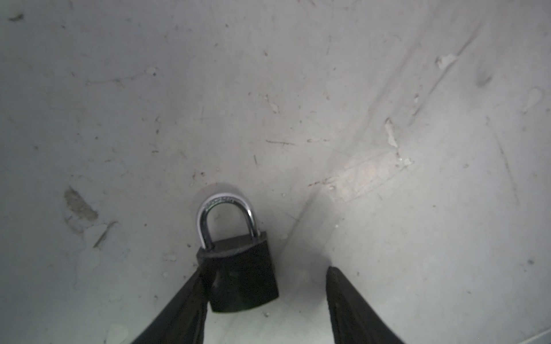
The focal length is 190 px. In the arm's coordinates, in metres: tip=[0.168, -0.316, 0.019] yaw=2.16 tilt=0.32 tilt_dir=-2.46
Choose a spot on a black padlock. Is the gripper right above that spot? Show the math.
Black padlock: at (244, 287)
Spot straight below the gripper: (269, 281)
Error right in the picture ≈ -0.011 m
Error up in the picture ≈ 0.004 m
Picture right, in the arm's axes = (cos(yaw), sin(yaw)) = (cos(2.16), sin(2.16)) = (-0.556, 0.831)
Picture up, in the arm's axes = (-sin(yaw), cos(yaw)) = (-0.831, -0.556)
Move = error right × picture right + error up × picture up = -0.011 × (-0.556, 0.831) + 0.004 × (-0.831, -0.556) = (0.003, -0.011) m
New position = tip + move = (0.168, -0.316) + (0.003, -0.011) = (0.171, -0.327) m
Distance to move = √(0.003² + (-0.011)²) = 0.011 m
Lined up (within 0.02 m)? 0.011 < 0.02, so yes
